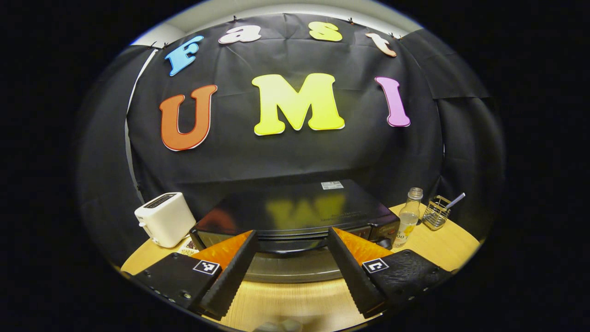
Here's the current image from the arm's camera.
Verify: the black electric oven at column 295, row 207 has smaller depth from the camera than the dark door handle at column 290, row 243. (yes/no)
No.
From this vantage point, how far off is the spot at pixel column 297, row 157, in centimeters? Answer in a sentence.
Measured from the camera, the spot at pixel column 297, row 157 is 48.6cm away.
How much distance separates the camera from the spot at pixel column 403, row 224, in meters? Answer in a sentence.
Looking through the camera, the spot at pixel column 403, row 224 is about 0.240m away.
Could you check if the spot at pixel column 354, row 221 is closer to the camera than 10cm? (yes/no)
No.
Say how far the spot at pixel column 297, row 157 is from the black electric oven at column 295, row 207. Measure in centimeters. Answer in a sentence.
The spot at pixel column 297, row 157 and the black electric oven at column 295, row 207 are 28.5cm apart.
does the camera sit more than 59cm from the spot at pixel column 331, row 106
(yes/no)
No.
